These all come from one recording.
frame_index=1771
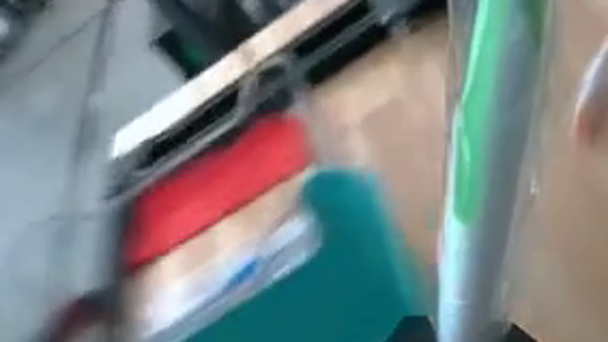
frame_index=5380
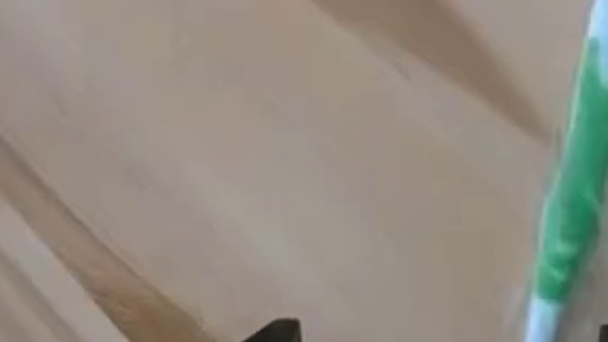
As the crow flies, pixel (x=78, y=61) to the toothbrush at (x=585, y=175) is 5.6 in.
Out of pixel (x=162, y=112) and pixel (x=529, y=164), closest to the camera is pixel (x=529, y=164).
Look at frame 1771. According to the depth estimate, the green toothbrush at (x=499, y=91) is 3.2 in from the camera.
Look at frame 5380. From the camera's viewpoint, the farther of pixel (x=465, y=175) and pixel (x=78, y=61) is pixel (x=78, y=61).
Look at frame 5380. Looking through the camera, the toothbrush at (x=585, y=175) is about 6.2 in away.
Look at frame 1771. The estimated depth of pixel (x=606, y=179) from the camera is 14.8 in.
